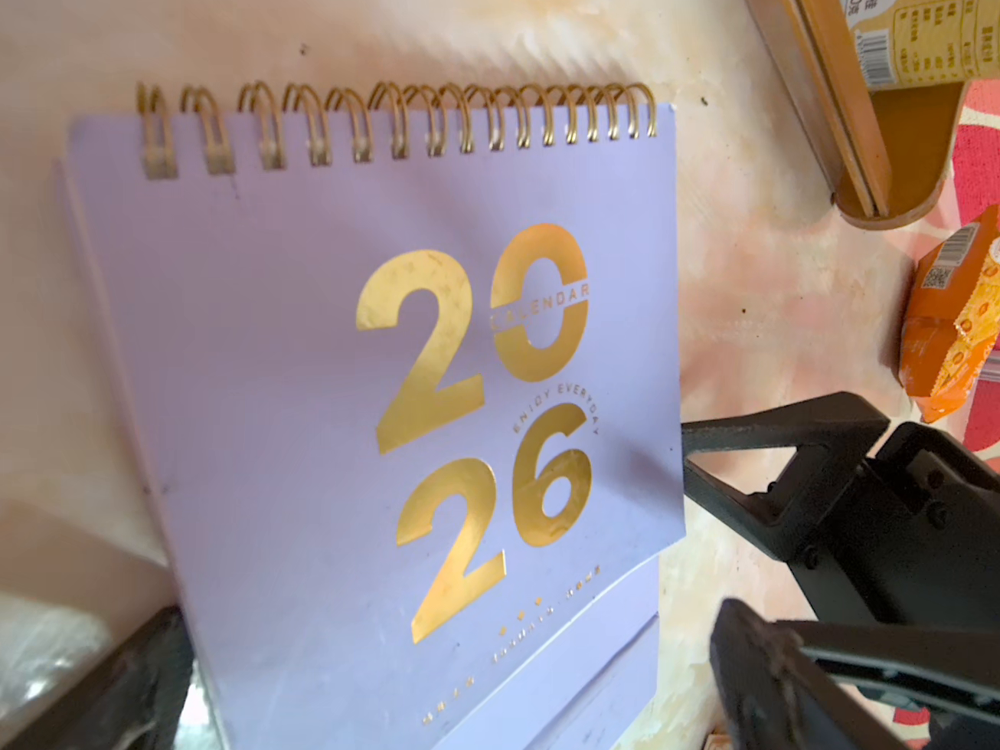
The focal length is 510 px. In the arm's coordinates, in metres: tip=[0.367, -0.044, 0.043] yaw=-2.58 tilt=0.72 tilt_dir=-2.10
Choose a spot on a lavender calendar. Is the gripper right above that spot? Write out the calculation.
Lavender calendar: pixel (389, 334)
Going straight down, the gripper lands at: (381, 569)
Error right in the picture ≈ 0.004 m
Error up in the picture ≈ 0.047 m
Picture right, in the arm's axes = (cos(yaw), sin(yaw)) = (cos(-2.58), sin(-2.58)) = (-0.846, -0.533)
Picture up, in the arm's axes = (-sin(yaw), cos(yaw)) = (0.533, -0.846)
Move = error right * picture right + error up * picture up = 0.004 * (-0.846, -0.533) + 0.047 * (0.533, -0.846) = (0.022, -0.042) m
Target = tip + move = (0.367, -0.044) + (0.022, -0.042) = (0.389, -0.086) m
Length of the move = sqrt(0.022^2 + (-0.042)^2) = 0.047 m
Lined up (within 0.02 m)? 0.047 >= 0.02, so no
